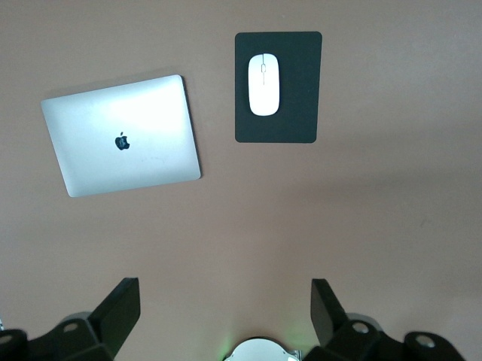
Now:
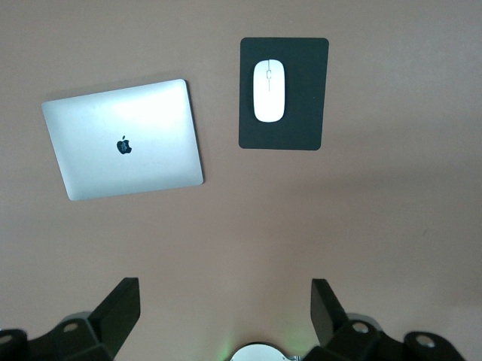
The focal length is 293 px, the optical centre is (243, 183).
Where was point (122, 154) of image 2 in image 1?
[120, 150]
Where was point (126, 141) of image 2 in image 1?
[124, 137]
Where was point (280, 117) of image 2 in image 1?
[275, 111]
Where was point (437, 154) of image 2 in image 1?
[432, 145]
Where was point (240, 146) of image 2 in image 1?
[236, 140]
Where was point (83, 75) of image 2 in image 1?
[81, 73]
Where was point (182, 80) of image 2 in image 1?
[178, 76]
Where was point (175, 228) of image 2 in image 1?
[174, 223]
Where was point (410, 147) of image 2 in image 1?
[405, 138]
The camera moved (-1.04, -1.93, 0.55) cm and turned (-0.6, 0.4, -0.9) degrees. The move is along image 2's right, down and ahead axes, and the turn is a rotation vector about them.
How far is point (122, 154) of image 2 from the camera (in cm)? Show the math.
In image 1: (120, 150)
Lens distortion: small
With the camera's turn undone = (120, 150) rotated by (0.6, -0.4, 0.9) degrees = (118, 145)
Disparity in y = 145 - 154 = -9 px, too small to triangulate
Estimated depth: about 60.5 cm
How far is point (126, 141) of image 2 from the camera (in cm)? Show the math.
In image 1: (124, 137)
Lens distortion: small
With the camera's turn undone = (124, 137) rotated by (0.6, -0.4, 0.9) degrees = (122, 132)
Disparity in y = 132 - 141 = -9 px, too small to triangulate
Estimated depth: about 59.7 cm
